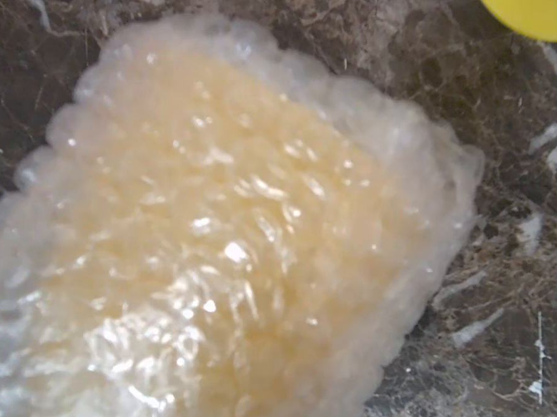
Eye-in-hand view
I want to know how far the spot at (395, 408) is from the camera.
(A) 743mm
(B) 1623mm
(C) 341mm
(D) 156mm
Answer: (D)
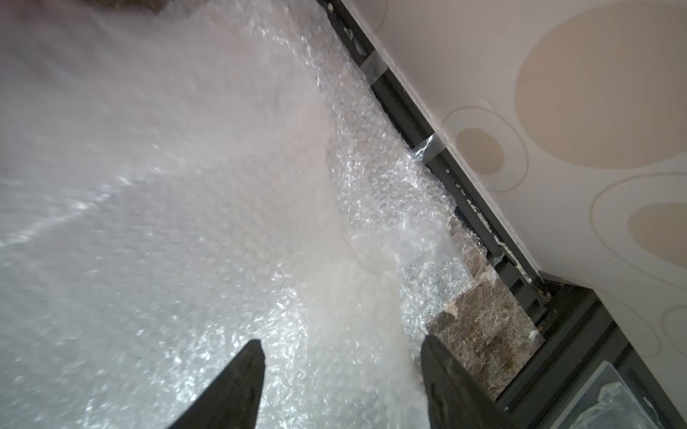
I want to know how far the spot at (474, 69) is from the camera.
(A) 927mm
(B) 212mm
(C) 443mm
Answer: (B)
